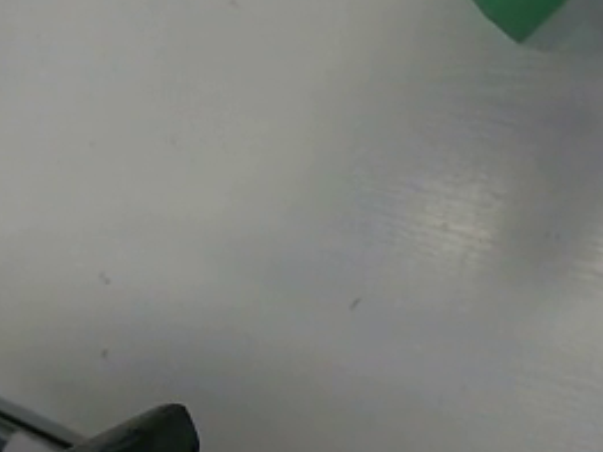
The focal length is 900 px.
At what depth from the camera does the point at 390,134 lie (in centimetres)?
41.0

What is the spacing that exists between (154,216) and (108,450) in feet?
1.228

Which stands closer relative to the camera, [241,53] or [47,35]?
[241,53]

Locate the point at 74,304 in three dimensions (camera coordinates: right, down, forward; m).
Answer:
(-0.122, 0.044, 0.523)

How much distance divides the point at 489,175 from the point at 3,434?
32.2 cm

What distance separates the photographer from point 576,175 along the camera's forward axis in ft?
1.146

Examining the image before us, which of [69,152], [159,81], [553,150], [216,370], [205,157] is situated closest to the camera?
[553,150]

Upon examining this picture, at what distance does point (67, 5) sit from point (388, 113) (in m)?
0.245

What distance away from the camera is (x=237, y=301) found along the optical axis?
44.9cm

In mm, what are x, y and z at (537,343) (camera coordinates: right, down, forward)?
(93, 46, 346)

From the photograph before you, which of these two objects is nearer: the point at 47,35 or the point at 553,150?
the point at 553,150

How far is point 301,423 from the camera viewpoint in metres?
0.412

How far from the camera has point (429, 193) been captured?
1.283 ft

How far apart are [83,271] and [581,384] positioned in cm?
29.5

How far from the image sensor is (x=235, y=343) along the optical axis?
44.6cm

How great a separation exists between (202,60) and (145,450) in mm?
376

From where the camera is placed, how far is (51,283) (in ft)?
1.763

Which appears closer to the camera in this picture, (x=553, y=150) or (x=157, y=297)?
(x=553, y=150)

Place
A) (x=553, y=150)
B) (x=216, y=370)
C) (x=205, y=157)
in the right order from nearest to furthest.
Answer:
(x=553, y=150), (x=216, y=370), (x=205, y=157)

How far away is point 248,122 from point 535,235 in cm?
16.9

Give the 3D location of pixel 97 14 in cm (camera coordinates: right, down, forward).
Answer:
(-11.2, -11.7, 55.2)

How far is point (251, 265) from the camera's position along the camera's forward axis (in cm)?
44.8

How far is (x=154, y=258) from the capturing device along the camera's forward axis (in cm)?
49.0
